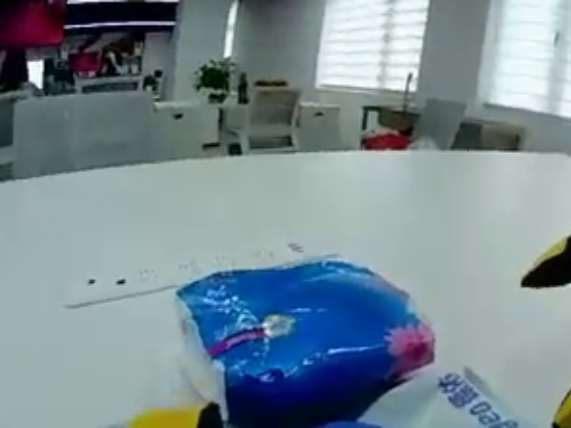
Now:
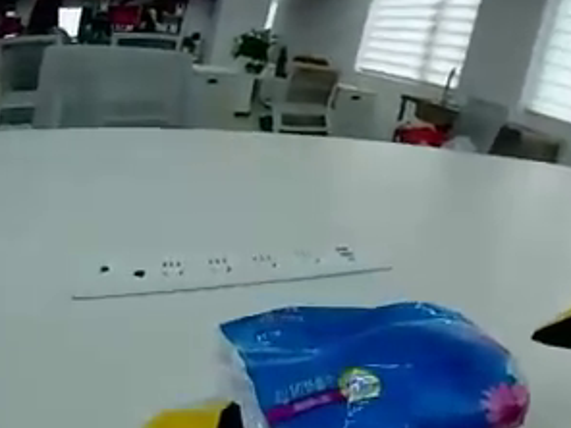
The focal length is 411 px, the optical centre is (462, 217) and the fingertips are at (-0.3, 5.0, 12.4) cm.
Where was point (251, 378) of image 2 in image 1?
[196, 323]
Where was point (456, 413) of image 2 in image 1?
[361, 346]
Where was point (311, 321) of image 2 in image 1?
[242, 281]
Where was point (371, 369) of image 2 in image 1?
[288, 313]
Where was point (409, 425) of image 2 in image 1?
[318, 352]
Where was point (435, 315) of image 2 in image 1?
[344, 270]
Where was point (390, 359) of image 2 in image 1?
[305, 305]
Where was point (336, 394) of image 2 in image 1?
[260, 332]
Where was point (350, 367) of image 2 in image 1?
[272, 312]
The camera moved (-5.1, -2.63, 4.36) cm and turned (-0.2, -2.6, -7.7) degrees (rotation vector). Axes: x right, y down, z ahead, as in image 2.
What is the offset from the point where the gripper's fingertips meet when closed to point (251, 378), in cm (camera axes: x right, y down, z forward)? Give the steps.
Match in image 1: (196, 323)
Lens distortion: too large to triangulate
Estimated depth ≈ 13.2 cm
Right of the camera ≈ -8.0 cm
Down from the camera ≈ 6.1 cm
Offset = (right, down, depth) − fingertips = (-8.0, 6.1, 13.2) − (-0.3, 5.0, 12.4) = (-7.7, 1.1, 0.8) cm
Would the fingertips close on that exact spot? no
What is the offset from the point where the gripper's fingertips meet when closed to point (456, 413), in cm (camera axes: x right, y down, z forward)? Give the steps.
Match in image 1: (361, 346)
Lens distortion: too large to triangulate
Estimated depth ≈ 16.7 cm
Right of the camera ≈ -0.3 cm
Down from the camera ≈ 8.7 cm
Offset = (right, down, depth) − fingertips = (-0.3, 8.7, 16.7) − (-0.3, 5.0, 12.4) = (0.0, 3.7, 4.3) cm
Would the fingertips close on that exact spot? no
